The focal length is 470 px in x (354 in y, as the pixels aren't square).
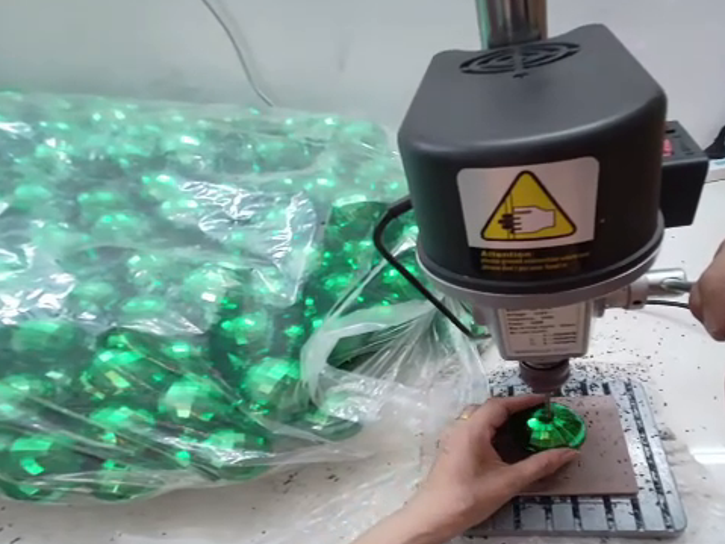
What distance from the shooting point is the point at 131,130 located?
0.608m

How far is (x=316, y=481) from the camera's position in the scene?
406 mm

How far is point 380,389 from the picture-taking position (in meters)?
0.371

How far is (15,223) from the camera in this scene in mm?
463

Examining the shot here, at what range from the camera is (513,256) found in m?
0.151

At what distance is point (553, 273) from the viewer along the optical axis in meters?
0.150

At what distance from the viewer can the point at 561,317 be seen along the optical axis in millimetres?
197
